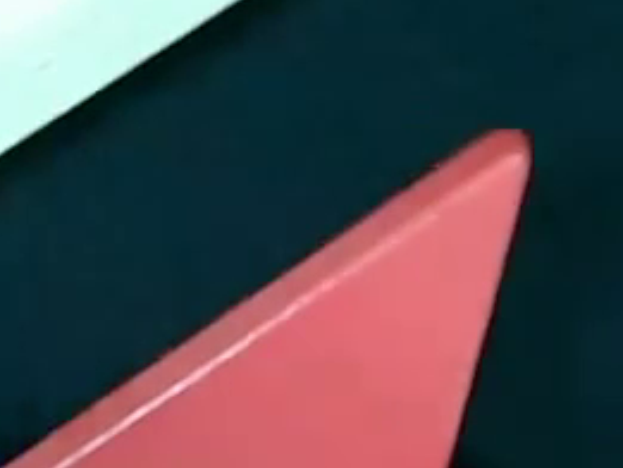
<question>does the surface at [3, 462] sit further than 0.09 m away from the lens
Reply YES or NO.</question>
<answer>YES</answer>
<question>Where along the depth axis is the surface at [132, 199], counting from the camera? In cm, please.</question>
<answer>Around 15.0 cm.</answer>
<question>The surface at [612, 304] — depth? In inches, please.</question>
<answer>6.5 in from the camera.</answer>
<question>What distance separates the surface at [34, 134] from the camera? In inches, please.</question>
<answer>It's about 5.7 in away.</answer>
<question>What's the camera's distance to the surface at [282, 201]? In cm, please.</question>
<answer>It's about 15.3 cm away.</answer>
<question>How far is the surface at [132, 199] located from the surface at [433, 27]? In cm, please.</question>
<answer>Around 4.6 cm.</answer>
